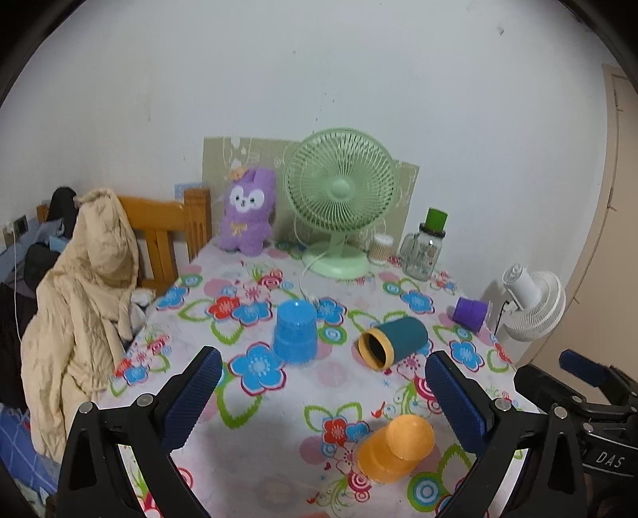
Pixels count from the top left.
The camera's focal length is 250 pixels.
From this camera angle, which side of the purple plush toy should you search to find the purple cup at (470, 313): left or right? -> right
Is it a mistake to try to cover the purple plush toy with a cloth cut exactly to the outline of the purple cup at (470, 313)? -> yes
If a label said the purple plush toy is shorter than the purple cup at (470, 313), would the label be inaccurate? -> yes
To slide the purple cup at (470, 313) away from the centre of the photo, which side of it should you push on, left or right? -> left
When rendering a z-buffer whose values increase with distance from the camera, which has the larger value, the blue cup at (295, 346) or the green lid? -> the green lid
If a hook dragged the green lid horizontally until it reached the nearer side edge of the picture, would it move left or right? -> right
